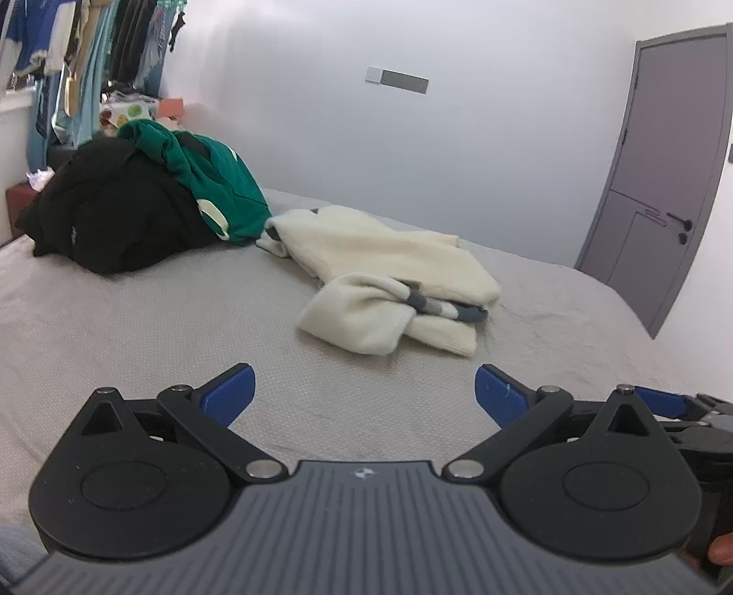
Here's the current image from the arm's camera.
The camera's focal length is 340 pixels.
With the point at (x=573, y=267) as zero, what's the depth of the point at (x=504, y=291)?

-1301 millimetres

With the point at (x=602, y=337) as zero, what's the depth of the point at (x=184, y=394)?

-606 millimetres

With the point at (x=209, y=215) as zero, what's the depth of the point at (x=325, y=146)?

1250 millimetres

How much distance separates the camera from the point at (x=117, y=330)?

369 millimetres

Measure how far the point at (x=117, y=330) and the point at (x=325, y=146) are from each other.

1710 millimetres

